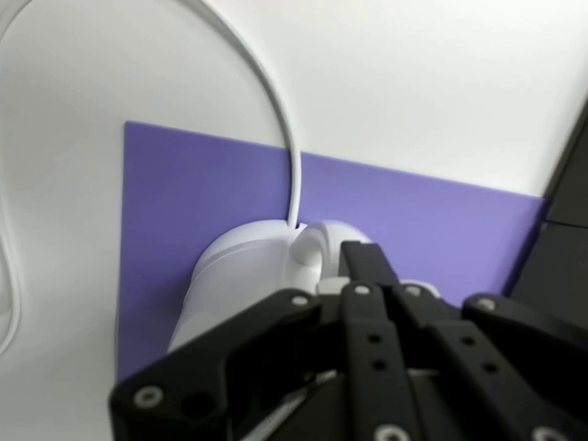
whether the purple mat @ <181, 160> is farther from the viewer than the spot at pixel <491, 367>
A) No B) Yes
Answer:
B
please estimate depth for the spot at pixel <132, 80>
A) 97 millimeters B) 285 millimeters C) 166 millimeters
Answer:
B
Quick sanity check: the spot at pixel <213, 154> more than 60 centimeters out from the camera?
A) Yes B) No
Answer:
B
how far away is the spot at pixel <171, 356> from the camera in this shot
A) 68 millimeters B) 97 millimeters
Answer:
B
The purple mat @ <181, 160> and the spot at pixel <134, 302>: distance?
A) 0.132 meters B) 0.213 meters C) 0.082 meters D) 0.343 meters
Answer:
A
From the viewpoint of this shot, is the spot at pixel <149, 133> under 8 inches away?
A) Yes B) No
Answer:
B
